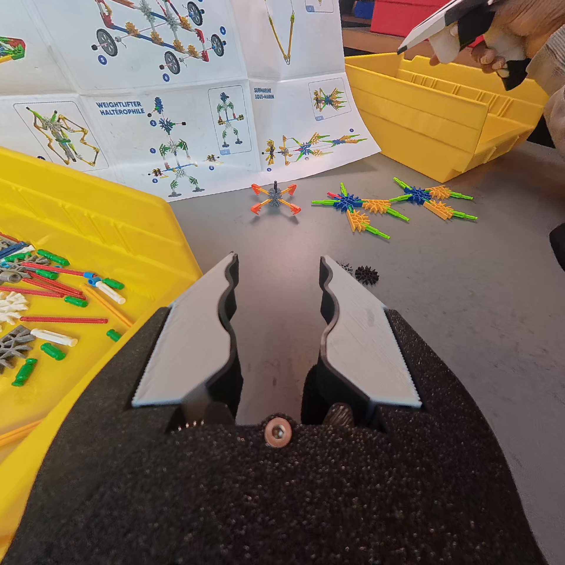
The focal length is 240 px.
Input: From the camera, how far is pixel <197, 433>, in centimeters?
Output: 5.2 centimeters from the camera.
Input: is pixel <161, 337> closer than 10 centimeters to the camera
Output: Yes
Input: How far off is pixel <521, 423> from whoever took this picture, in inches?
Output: Close to 6.3 inches.
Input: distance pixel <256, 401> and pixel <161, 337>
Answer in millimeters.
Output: Straight line: 106 millimeters.
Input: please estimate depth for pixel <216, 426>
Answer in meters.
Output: Approximately 0.053 meters.
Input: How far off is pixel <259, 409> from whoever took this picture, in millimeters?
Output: About 159 millimeters from the camera.
